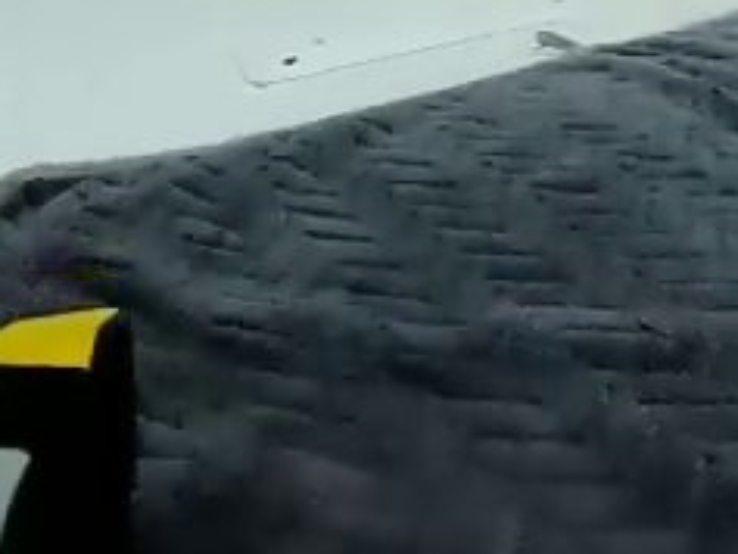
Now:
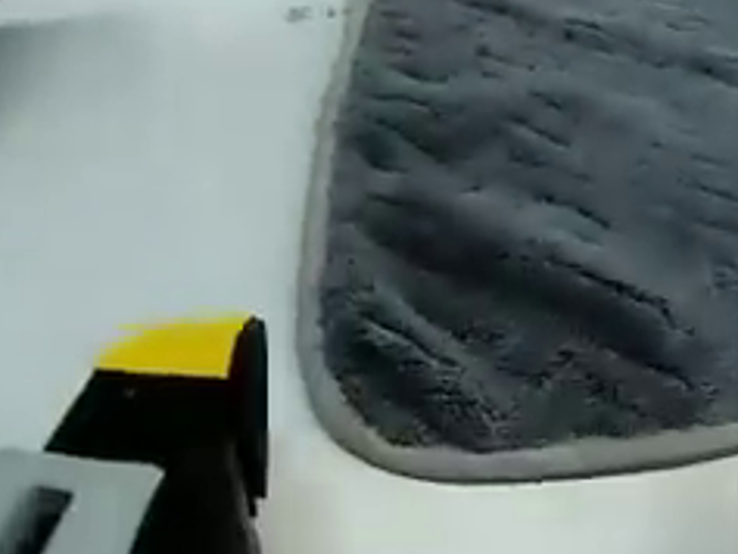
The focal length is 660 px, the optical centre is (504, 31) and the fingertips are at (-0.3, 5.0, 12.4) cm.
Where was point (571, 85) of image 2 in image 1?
[228, 452]
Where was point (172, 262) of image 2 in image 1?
out of view
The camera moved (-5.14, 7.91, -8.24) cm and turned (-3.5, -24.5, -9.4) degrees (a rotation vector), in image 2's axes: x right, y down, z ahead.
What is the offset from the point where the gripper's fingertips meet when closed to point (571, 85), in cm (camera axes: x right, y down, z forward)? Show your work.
In image 1: (228, 452)
Lens distortion: too large to triangulate
Depth by eye ≈ 25.7 cm
Right of the camera = (x − centre x) × depth / focal length = (571 − 504) × 25.7 / 660 = 2.6 cm
Down from the camera = (y − centre y) × depth / focal length = (85 − 31) × 25.7 / 660 = 2.1 cm
From the fingertips = (right, down, depth) − fingertips = (2.6, 2.1, 25.7) − (-0.3, 5.0, 12.4) = (2.9, -2.9, 13.3) cm
Would closing now pinch that exact spot? no
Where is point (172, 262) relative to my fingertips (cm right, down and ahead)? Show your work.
In image 1: out of view, so can't triangulate
Depth by eye ≈ 16.5 cm
Right of the camera ≈ -9.6 cm
Down from the camera ≈ 6.7 cm
From the fingertips = (right, down, depth) − fingertips = (-9.6, 6.7, 16.5) − (-0.3, 5.0, 12.4) = (-9.3, 1.7, 4.1) cm
Would closing now pinch that exact spot? no
